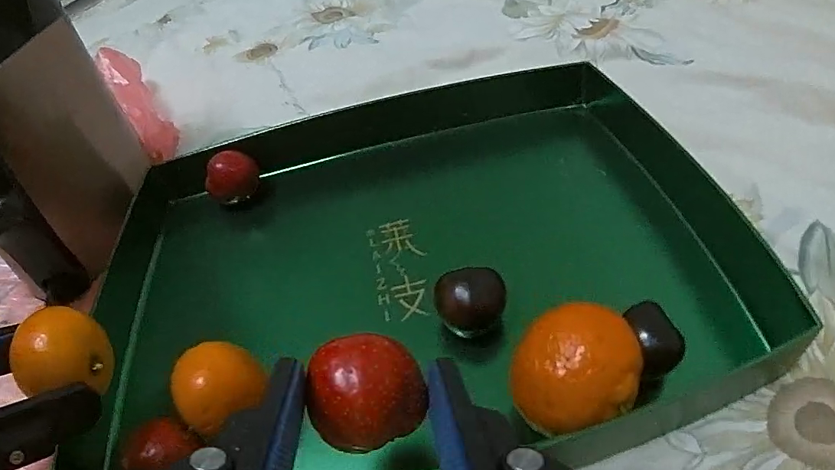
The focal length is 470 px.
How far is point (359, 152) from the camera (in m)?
0.293
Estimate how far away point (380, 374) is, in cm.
11.5
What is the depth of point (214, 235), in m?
0.267
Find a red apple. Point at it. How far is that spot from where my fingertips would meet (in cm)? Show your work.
Where the fingertips would meet: at (369, 378), depth ≈ 12.9 cm
Red apple: at (367, 390), depth ≈ 11.2 cm
Ahead = object depth - fingertip depth = 11.2 - 12.9 = -1.7 cm
Right of the fingertips ≈ -0.1 cm
Down from the fingertips ≈ -0.1 cm
Total distance = √(ahead² + right² + down²) = √((-1.7)² + (-0.1)² + (-0.1)²) = 1.7 cm
